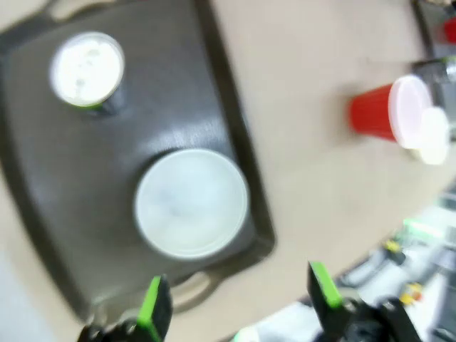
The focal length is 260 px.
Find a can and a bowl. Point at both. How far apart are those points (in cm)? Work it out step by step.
Can: pixel (87, 71), depth: about 13.0 cm
Bowl: pixel (191, 203), depth: about 29.8 cm
Offset across the image: about 10.3 cm
Depth offset = 29.8 - 13.0 = 16.8 cm
Straight-line distance = sqrt(offset across the image^2 + depth offset^2) = sqrt(10.3^2 + 16.8^2) = 19.7 cm
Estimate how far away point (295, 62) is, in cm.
33.7
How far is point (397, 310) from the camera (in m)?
0.07
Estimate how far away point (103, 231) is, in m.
0.27
